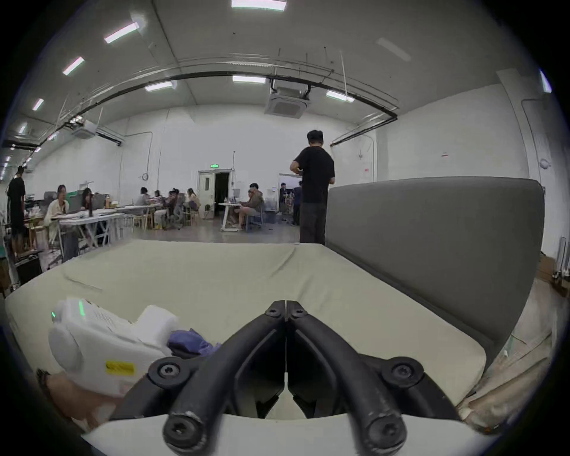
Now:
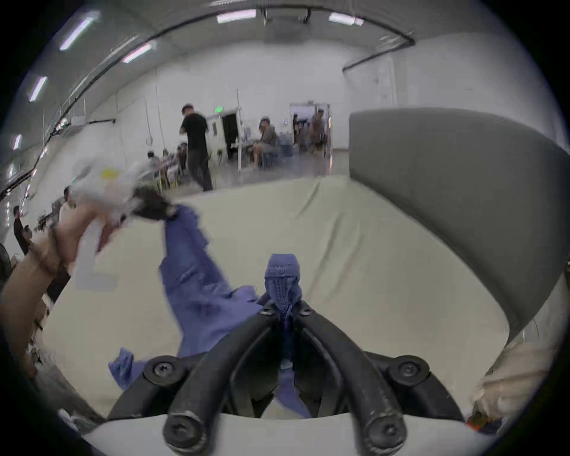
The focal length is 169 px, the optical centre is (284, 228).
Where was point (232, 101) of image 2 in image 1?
[227, 162]
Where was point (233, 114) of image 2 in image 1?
[227, 173]
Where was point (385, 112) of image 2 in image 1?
[358, 187]
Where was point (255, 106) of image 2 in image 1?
[247, 172]
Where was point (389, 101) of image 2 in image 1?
[370, 175]
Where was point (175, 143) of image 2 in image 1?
[167, 187]
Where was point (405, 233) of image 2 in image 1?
[370, 291]
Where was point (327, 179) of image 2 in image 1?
[303, 246]
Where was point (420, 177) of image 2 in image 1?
[385, 242]
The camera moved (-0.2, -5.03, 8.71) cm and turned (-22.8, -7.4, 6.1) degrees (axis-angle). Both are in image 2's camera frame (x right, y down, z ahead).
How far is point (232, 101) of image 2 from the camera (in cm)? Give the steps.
Same point in image 1: (227, 162)
Lens distortion: too large to triangulate
Depth ≈ 517.9 cm
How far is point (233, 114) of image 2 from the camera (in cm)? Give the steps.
Same point in image 1: (227, 173)
Lens distortion: too large to triangulate
Depth ≈ 549.0 cm
